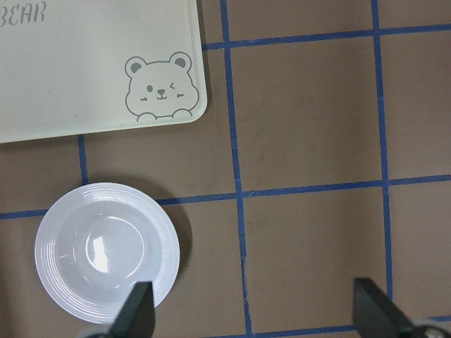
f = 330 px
the plate near (x=107, y=239) L/R	Left
fingertip plane to the plate near (x=107, y=239)	36 cm
